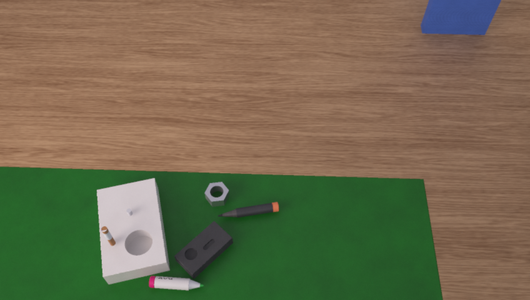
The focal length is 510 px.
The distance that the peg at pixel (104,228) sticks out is 5.5 centimetres.
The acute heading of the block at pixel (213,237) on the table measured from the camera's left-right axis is 46°.
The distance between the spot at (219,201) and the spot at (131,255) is 17.9 centimetres.
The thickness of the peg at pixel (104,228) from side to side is 1.0 centimetres.
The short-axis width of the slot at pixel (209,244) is 0.8 centimetres.
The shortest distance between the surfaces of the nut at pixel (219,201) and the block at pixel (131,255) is 8.3 centimetres.
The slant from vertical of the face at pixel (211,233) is 90°.
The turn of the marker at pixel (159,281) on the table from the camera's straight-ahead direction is 86°.
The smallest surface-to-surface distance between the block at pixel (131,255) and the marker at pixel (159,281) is 0.7 centimetres.
